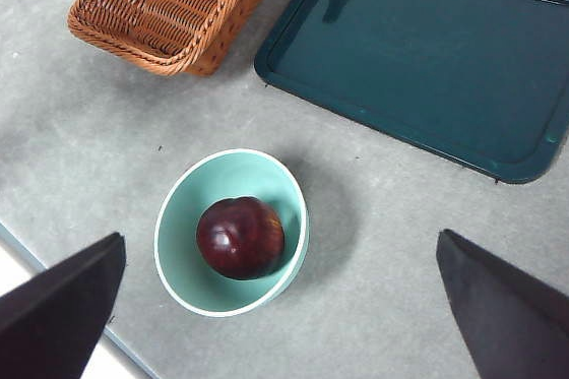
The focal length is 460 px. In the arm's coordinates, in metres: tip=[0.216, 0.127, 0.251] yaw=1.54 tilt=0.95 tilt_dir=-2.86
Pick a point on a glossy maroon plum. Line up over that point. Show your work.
Glossy maroon plum: at (240, 236)
Where the gripper would land: (413, 338)
Error right in the picture ≈ -0.098 m
Error up in the picture ≈ 0.060 m
Picture right, in the arm's axes = (cos(yaw), sin(yaw)) = (cos(1.54), sin(1.54)) = (0.031, 1.000)
Picture up, in the arm's axes = (-sin(yaw), cos(yaw)) = (-1.000, 0.031)
Move = error right × picture right + error up × picture up = -0.098 × (0.031, 1.000) + 0.060 × (-1.000, 0.031) = (-0.063, -0.096) m
New position = tip + move = (0.216, 0.127) + (-0.063, -0.096) = (0.153, 0.031) m
Length of the move = √((-0.063)² + (-0.096)²) = 0.115 m
Lined up already (within 0.02 m)? 0.115 ≥ 0.02, so no
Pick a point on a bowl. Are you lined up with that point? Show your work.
Bowl: at (231, 173)
Where the gripper would land: (413, 338)
Error right in the picture ≈ -0.117 m
Error up in the picture ≈ 0.117 m
Picture right, in the arm's axes = (cos(yaw), sin(yaw)) = (cos(1.54), sin(1.54)) = (0.031, 1.000)
Picture up, in the arm's axes = (-sin(yaw), cos(yaw)) = (-1.000, 0.031)
Move = error right × picture right + error up × picture up = -0.117 × (0.031, 1.000) + 0.117 × (-1.000, 0.031) = (-0.121, -0.113) m
New position = tip + move = (0.216, 0.127) + (-0.121, -0.113) = (0.095, 0.014) m
Length of the move = √((-0.121)² + (-0.113)²) = 0.166 m
Lined up (within 0.02 m)? 0.166 ≥ 0.02, so no
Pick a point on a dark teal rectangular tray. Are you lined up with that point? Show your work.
Dark teal rectangular tray: at (470, 66)
Where the gripper would land: (413, 338)
Error right in the picture ≈ 0.073 m
Error up in the picture ≈ 0.195 m
Picture right, in the arm's axes = (cos(yaw), sin(yaw)) = (cos(1.54), sin(1.54)) = (0.031, 1.000)
Picture up, in the arm's axes = (-sin(yaw), cos(yaw)) = (-1.000, 0.031)
Move = error right × picture right + error up × picture up = 0.073 × (0.031, 1.000) + 0.195 × (-1.000, 0.031) = (-0.193, 0.079) m
New position = tip + move = (0.216, 0.127) + (-0.193, 0.079) = (0.023, 0.206) m
Length of the move = √((-0.193)² + 0.079²) = 0.209 m
Lined up (within 0.02 m)? 0.209 ≥ 0.02, so no
